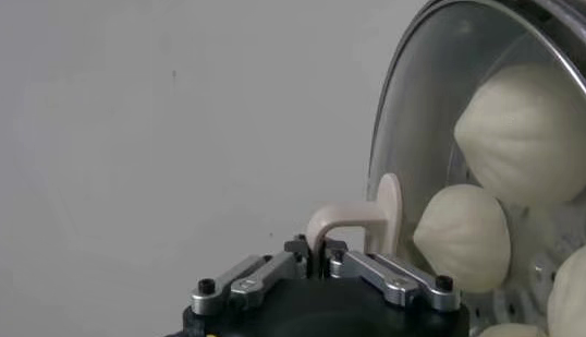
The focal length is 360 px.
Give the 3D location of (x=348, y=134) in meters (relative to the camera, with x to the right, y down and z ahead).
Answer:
(0.078, -0.048, 0.506)

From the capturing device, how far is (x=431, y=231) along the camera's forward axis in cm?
26.0

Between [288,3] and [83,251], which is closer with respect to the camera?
[288,3]

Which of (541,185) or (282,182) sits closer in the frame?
(541,185)

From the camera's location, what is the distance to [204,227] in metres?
0.519

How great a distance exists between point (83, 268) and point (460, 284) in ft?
1.672

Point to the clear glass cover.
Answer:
[488, 120]

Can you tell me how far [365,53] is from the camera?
0.493m

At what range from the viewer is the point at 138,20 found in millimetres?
484

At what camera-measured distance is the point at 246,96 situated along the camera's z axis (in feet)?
1.630

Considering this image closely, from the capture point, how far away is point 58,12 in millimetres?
482

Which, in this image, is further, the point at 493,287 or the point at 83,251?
the point at 83,251

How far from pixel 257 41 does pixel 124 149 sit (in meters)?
0.241

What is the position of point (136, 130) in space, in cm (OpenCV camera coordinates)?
(-22.0, -5.4, 50.2)

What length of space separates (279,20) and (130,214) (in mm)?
346

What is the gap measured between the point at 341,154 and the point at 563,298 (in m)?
0.376

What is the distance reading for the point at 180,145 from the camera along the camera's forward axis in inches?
19.86

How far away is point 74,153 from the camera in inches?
19.91
